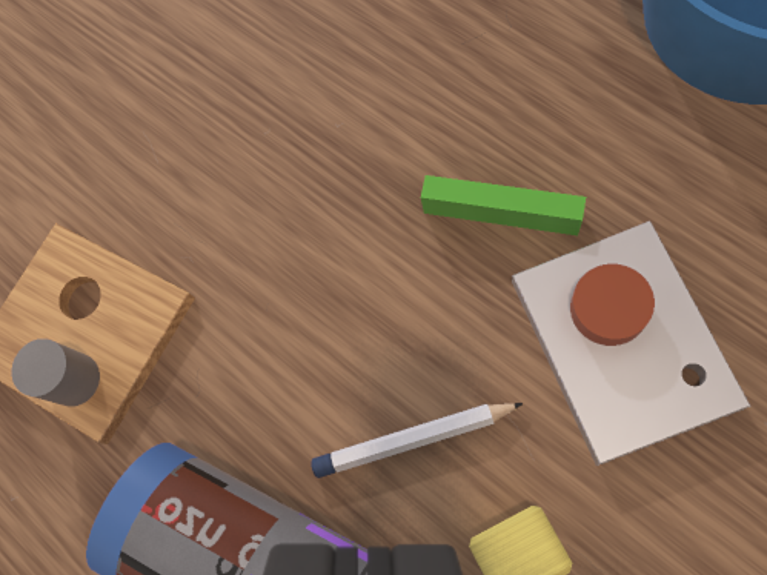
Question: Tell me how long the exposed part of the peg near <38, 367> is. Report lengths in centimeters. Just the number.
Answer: 3

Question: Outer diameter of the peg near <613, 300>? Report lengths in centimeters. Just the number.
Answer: 3

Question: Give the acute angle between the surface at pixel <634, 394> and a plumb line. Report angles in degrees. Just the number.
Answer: 90

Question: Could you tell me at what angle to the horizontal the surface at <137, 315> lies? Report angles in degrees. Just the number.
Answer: 0

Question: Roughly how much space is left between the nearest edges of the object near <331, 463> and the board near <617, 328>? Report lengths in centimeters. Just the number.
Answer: 2

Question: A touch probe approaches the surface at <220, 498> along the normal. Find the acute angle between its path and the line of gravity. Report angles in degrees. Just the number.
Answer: 49

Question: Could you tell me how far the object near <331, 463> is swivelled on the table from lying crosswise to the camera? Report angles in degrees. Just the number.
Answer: 17

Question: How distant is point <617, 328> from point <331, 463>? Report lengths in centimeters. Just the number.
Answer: 14

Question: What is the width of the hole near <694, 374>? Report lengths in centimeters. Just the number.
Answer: 1

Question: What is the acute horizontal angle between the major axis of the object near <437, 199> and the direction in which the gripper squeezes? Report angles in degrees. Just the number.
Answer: 13

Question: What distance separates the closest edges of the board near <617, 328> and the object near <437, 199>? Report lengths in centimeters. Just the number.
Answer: 1

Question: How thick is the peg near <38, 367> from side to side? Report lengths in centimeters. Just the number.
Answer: 3

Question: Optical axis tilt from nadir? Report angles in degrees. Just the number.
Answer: 19

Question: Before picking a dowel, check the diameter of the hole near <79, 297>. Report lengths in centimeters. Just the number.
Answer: 2

